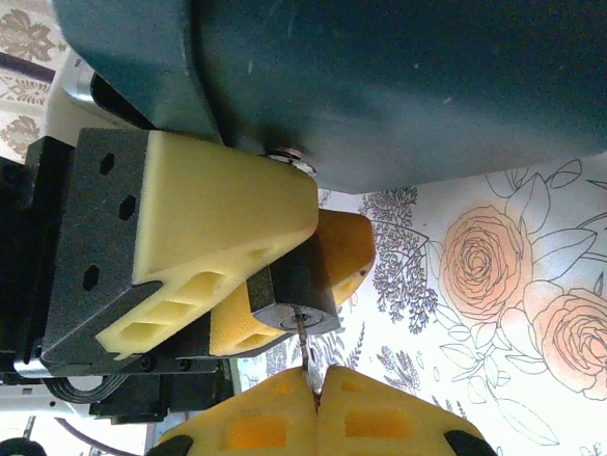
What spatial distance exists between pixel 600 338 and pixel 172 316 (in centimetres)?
10.5

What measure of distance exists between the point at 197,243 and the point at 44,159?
0.225ft

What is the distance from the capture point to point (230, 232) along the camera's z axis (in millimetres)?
83

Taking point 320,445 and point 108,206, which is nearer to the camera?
point 320,445

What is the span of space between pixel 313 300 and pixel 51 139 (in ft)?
0.301

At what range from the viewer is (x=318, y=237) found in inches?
4.25

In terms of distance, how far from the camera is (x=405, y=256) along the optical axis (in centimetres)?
17.8

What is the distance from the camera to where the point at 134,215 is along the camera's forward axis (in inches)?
3.35

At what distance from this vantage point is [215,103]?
0.228ft

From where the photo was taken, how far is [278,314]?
0.095m

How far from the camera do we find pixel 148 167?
8.6cm

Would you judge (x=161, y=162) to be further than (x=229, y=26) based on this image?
Yes

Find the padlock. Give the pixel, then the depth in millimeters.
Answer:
(294,292), 94 millimeters

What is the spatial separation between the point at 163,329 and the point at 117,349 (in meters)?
0.013

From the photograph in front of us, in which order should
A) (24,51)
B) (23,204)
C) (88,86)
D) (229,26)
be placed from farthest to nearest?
(24,51) > (88,86) > (23,204) > (229,26)

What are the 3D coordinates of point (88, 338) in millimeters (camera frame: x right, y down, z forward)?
(-49, 25, 93)

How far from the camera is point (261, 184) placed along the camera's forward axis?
8.7 cm

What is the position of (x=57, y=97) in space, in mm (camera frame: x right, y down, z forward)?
(-88, -47, 146)

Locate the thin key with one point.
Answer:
[303,351]
